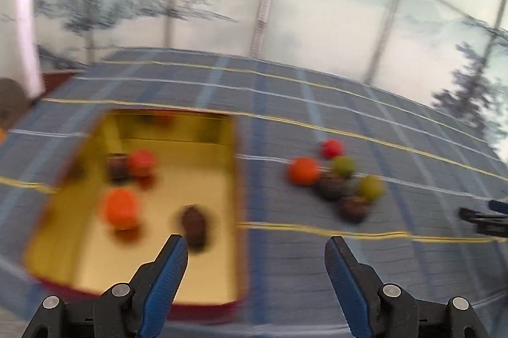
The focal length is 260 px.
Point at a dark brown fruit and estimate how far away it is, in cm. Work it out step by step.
Location: (352, 208)
Opposite edges: (346, 221), (358, 196)
Apparent size = sqrt((358 - 346)**2 + (221 - 196)**2) = 28 px
Actual size ~ 3.1 cm
Depth = focal length * actual size / apparent size = 260 * 3.1 / 28 = 28.8 cm
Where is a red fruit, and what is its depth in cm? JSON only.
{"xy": [331, 148], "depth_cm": 35.6}
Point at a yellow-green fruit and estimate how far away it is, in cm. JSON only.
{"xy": [370, 187], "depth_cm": 29.2}
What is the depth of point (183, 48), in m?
1.093
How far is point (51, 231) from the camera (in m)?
0.170
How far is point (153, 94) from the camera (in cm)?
43.6
